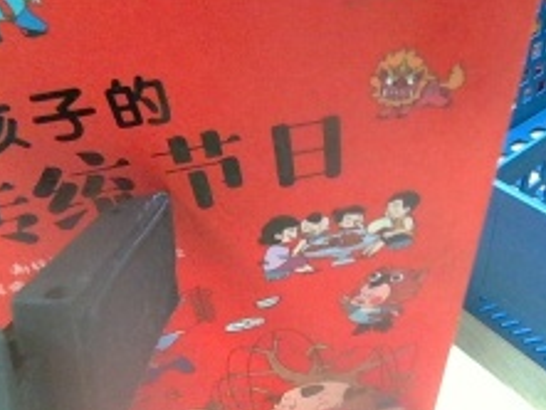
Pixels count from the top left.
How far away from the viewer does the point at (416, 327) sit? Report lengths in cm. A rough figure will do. 16 centimeters
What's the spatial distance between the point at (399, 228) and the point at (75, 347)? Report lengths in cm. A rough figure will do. 9 centimeters
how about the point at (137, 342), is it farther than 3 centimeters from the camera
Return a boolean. true
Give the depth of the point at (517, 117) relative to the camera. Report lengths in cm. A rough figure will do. 39 centimeters
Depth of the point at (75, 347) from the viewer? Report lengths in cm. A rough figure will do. 7 centimeters
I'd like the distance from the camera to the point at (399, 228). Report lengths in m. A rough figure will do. 0.14 meters
